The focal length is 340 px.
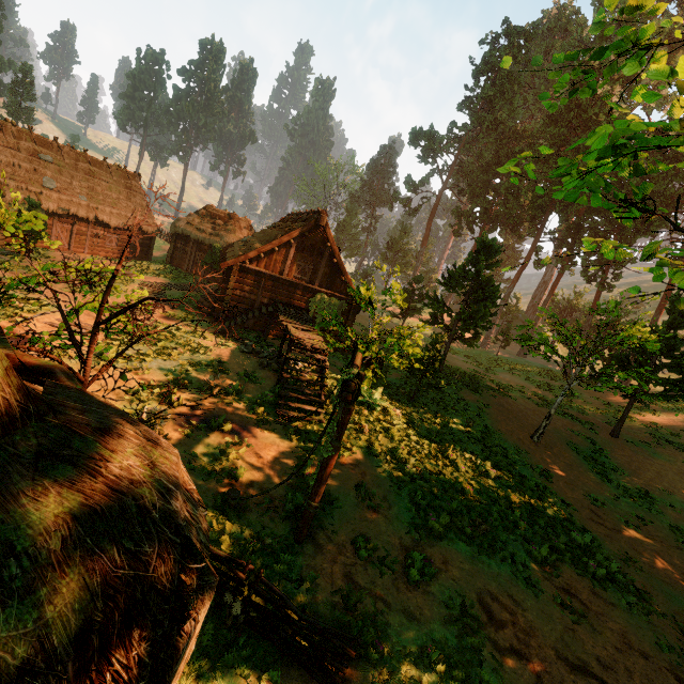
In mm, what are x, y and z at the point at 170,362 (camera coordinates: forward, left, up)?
(12789, 6415, -779)

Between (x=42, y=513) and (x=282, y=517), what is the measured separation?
7.27 meters

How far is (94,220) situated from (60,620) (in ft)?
116

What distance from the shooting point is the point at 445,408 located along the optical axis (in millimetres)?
16828

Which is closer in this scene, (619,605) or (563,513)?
(619,605)

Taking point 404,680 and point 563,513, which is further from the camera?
point 563,513

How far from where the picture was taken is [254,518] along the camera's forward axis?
294 inches

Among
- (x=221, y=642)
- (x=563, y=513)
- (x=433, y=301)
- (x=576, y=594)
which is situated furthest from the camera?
(x=433, y=301)

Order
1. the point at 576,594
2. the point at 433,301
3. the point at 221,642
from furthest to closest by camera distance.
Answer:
the point at 433,301
the point at 576,594
the point at 221,642

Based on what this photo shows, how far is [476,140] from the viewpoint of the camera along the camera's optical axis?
1682 inches

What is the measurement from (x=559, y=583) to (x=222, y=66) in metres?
95.5

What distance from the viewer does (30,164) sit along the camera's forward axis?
81.9 ft

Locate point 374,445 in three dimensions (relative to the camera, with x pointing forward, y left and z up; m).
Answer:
(11.23, -1.07, -3.39)

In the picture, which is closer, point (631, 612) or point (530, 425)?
point (631, 612)

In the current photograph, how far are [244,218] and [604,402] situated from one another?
3518cm

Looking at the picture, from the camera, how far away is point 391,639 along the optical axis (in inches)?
236

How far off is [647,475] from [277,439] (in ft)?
60.9

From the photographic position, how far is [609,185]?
4.98 meters

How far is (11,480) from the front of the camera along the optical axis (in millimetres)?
1233

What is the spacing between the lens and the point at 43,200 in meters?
24.8

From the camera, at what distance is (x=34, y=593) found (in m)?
1.07

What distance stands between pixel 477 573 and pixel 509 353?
124ft

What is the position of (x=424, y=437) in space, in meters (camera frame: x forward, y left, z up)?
(13.42, -3.25, -3.75)
